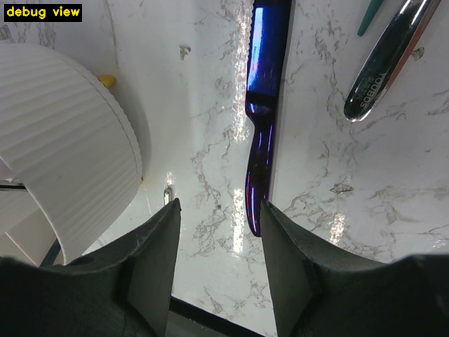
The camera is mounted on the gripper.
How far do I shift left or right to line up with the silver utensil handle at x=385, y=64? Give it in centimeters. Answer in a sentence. The sideways correction needed to align the end effector with the silver utensil handle at x=385, y=64 is 7.6 centimetres to the right.
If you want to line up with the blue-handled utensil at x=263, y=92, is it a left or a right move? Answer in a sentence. To center on the blue-handled utensil at x=263, y=92, the arm must translate right.
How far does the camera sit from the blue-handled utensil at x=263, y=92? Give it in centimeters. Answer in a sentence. The blue-handled utensil at x=263, y=92 has a depth from the camera of 15.3 centimetres.
